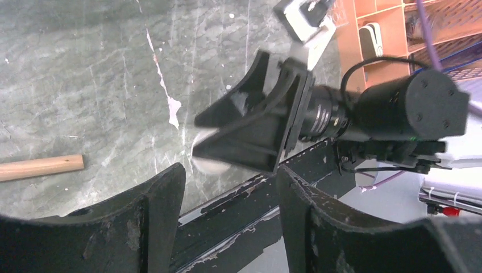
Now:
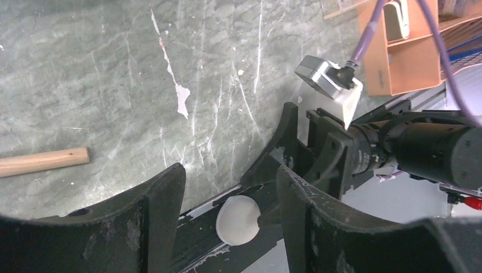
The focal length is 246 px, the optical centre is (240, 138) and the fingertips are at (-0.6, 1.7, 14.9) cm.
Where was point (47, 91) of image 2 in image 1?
[47, 102]
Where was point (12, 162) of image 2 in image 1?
[11, 167]
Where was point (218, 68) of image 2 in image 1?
[208, 83]
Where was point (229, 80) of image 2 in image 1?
[218, 94]
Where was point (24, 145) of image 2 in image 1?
[22, 151]
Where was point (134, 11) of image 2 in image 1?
[131, 30]
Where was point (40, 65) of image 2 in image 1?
[42, 77]
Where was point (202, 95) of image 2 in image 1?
[192, 108]
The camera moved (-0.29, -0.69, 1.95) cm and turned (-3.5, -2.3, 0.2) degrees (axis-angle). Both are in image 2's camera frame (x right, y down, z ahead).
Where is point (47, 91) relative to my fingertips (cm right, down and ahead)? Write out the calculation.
In image 1: (47, 102)
Lens distortion: small
Corrected for the turn = (47, 102) rotated by (3.5, 2.3, -0.2) degrees = (60, 88)
Parallax in x = 60 - 47 = 13 px
Pixels from centre = 60 - 240 = -180 px
Depth = (focal length · move right - pixels from centre · move ahead) / parallax = (246 · (-0.29) - (-180) · 1.95) / 13 = (-71.34 - (-351)) / 13 = 279.66 / 13 = 21.5 cm
Right of the camera ≈ -17.1 cm
Down from the camera ≈ -4.1 cm
Offset = (right, down, depth) - fingertips = (-17.1, -4.1, 21.5) - (-0.6, 1.7, 14.9) = (-16.5, -5.8, 6.6) cm
If I closed now, would that point be between the fingertips? no
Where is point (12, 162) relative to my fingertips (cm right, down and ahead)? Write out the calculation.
In image 1: (11, 167)
Lens distortion: small
Corrected for the turn = (11, 167) rotated by (3.5, 2.3, -0.2) degrees = (30, 152)
Parallax in x = 30 - 12 = 18 px
Pixels from centre = 30 - 240 = -210 px
Depth = (focal length · move right - pixels from centre · move ahead) / parallax = (246 · (-0.29) - (-210) · 1.95) / 18 = (-71.34 - (-409.5)) / 18 = 338.16 / 18 = 18.8 cm
Right of the camera ≈ -17.6 cm
Down from the camera ≈ 1.9 cm
Offset = (right, down, depth) - fingertips = (-17.6, 1.9, 18.8) - (-0.6, 1.7, 14.9) = (-17.0, 0.2, 3.9) cm
If I closed now, would that point be between the fingertips? no
